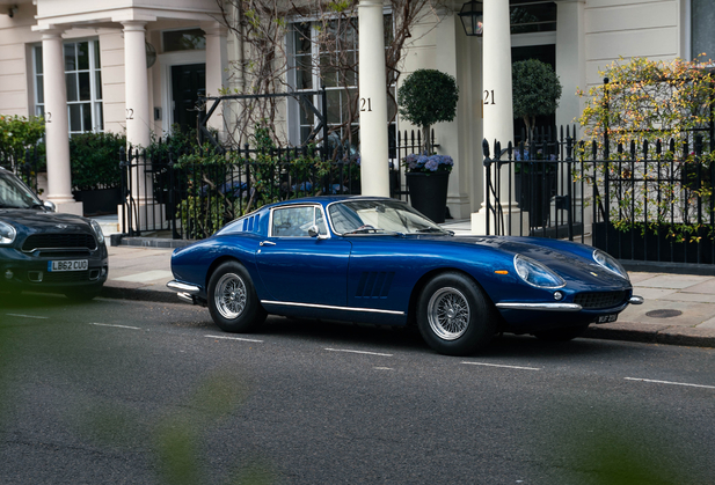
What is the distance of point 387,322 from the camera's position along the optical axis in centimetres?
730

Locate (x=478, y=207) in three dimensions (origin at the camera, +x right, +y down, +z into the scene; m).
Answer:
(2.15, -0.62, 15.93)

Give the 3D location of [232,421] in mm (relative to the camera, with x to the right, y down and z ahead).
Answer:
(-728, 1045, 5203)

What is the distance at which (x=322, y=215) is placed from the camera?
26.4 ft

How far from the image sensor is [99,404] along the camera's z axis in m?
5.65

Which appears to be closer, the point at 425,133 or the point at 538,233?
the point at 538,233

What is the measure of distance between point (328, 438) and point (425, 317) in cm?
238

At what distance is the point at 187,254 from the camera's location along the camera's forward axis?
863cm

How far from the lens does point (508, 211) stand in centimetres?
1201

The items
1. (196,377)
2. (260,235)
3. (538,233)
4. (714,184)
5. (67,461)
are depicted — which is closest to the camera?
(67,461)

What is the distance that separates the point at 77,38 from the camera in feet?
66.3

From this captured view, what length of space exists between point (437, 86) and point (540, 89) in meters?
1.88

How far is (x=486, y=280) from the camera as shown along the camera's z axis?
6.74 metres

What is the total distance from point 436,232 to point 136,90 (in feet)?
29.7

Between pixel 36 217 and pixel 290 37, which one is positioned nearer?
pixel 36 217

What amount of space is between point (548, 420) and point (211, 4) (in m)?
13.8

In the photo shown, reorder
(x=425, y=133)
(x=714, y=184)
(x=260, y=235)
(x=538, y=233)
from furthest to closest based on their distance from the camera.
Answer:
(x=425, y=133) > (x=538, y=233) > (x=714, y=184) > (x=260, y=235)

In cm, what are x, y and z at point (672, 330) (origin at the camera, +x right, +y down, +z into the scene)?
(269, 75, 763)

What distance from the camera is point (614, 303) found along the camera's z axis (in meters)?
6.96

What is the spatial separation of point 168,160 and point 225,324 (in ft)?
25.6

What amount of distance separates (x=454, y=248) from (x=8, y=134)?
12.9m

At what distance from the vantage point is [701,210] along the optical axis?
1062cm

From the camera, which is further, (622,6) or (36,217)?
(622,6)
